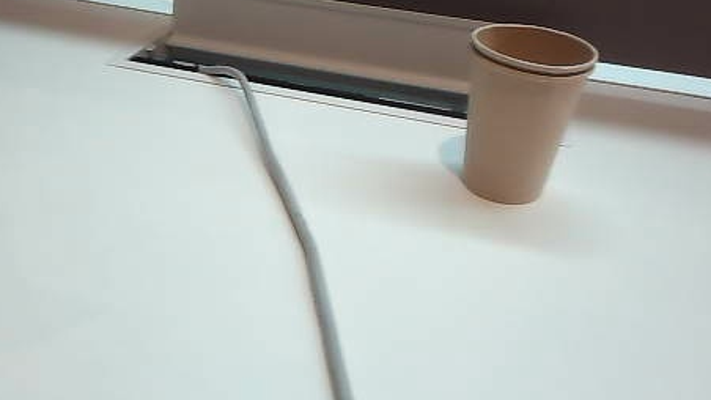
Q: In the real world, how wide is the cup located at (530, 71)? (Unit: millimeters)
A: 59 millimeters.
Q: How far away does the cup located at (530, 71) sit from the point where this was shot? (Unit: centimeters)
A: 40.9 centimeters.
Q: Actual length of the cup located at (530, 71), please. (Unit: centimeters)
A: 11.3 centimeters.
